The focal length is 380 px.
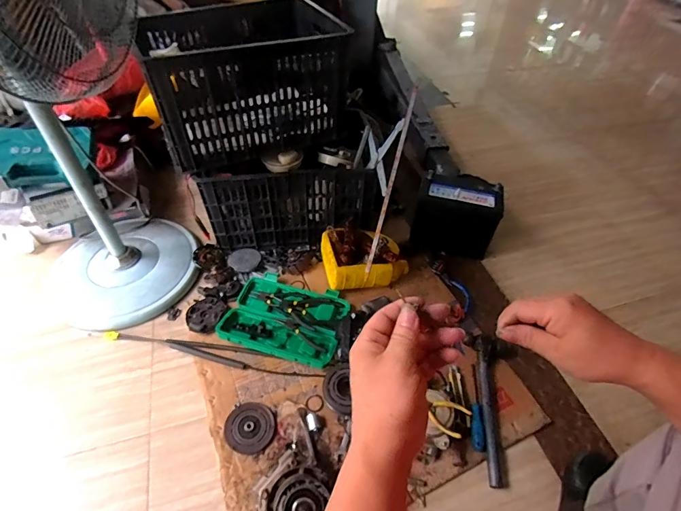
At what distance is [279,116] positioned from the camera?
101.1 centimetres

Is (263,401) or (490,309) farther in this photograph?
(490,309)

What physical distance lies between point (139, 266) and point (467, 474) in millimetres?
986

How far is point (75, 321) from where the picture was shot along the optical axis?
1036mm

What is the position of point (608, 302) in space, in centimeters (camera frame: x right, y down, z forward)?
(81.8, 14.2, 117.0)

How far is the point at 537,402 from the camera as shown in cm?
89.8

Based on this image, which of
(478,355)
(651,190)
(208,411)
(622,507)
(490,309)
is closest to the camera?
(622,507)

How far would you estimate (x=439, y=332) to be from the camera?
35.1 cm

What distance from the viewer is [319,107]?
3.424 feet

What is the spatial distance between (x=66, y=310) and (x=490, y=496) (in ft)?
3.75

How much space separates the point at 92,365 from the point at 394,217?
1.00 m

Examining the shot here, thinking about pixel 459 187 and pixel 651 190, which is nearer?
pixel 459 187

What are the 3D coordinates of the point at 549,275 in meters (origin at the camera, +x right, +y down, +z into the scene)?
(0.651, 0.062, 1.195)

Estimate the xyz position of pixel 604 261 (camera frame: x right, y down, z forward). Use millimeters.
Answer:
(862, 19, 1253)

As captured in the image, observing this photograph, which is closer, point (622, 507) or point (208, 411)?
point (622, 507)

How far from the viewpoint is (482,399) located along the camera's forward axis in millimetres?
883

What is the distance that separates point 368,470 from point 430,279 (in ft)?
2.90

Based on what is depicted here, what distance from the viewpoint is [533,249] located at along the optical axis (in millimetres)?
1261

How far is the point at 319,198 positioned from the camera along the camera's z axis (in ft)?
3.59

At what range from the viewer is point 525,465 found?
0.80 meters

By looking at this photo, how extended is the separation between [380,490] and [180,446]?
0.70 meters

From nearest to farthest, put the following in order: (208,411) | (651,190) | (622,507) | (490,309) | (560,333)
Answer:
(560,333), (622,507), (208,411), (490,309), (651,190)

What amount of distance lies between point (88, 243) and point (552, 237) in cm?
149.8
